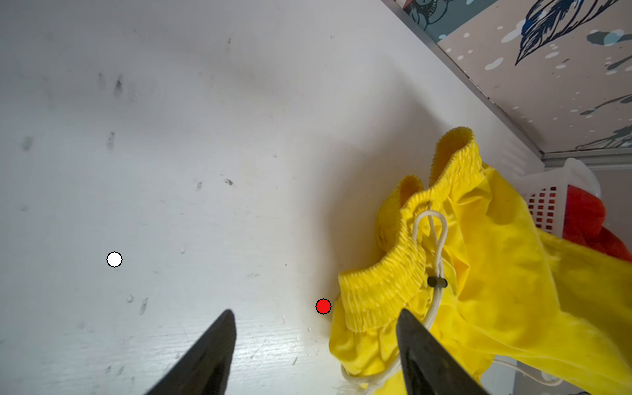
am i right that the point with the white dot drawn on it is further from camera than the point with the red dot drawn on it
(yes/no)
no
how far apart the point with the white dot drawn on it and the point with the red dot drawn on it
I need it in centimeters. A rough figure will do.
Looks like 20 centimeters.
